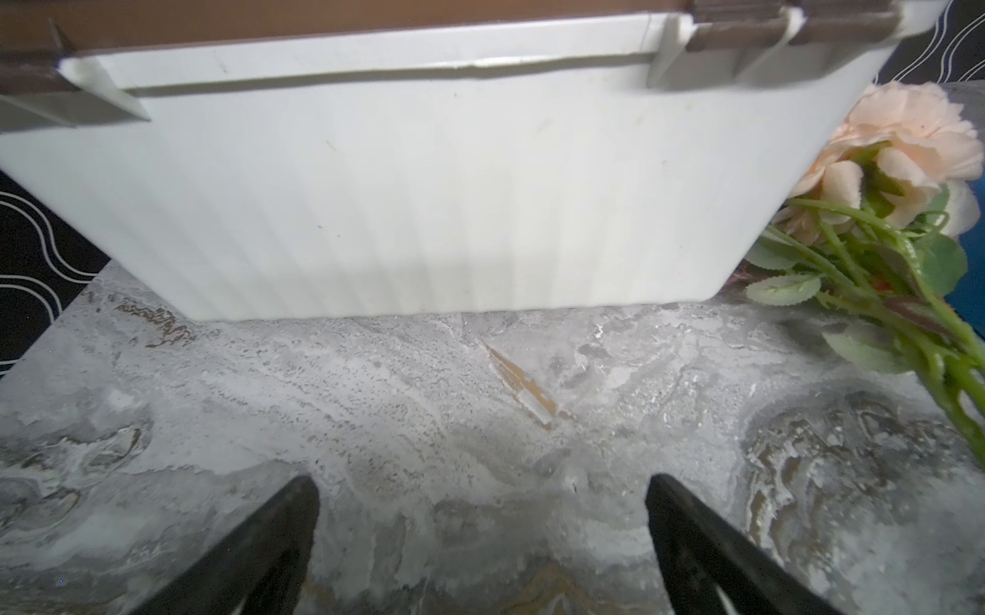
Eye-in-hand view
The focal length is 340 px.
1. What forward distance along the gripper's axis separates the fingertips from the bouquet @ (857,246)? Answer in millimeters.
89 mm from the fingertips.
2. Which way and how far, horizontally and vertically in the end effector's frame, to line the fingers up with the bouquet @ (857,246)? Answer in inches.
You'd move 6.8 in right and 1.3 in up.
